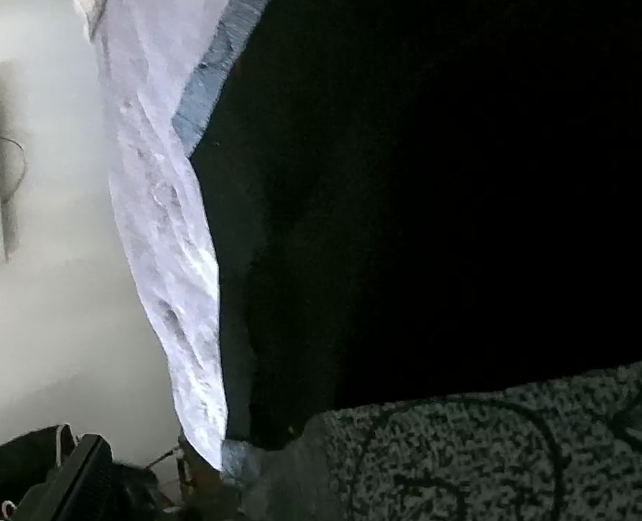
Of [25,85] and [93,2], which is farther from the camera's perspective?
[25,85]

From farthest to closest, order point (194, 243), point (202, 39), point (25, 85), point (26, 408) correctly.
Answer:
point (25, 85)
point (26, 408)
point (194, 243)
point (202, 39)

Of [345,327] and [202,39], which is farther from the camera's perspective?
[202,39]

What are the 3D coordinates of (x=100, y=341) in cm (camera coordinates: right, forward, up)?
(-68.0, 123.4, -24.2)

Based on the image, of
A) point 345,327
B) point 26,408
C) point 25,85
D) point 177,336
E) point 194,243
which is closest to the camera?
point 345,327

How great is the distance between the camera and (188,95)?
391mm

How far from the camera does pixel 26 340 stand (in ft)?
3.626

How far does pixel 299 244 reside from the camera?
27.1 cm

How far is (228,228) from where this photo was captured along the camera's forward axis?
368mm

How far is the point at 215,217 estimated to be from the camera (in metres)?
0.389

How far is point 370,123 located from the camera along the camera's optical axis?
8.01 inches

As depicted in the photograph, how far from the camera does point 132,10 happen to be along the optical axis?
1.723 feet

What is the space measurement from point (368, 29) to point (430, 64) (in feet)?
0.148

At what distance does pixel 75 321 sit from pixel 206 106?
111.8 centimetres

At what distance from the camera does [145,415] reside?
123.9 cm

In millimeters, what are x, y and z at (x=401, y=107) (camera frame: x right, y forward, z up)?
(37, 185, 68)

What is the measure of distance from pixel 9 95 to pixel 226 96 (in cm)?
152.3

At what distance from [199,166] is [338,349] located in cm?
24.9

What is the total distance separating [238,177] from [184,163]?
0.139 meters

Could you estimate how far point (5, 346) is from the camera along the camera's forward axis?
106.1 cm

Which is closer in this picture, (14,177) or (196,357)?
(196,357)

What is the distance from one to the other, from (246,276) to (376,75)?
19.7cm

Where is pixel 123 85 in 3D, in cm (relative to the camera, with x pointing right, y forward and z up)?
(-29.5, 61.2, 29.0)
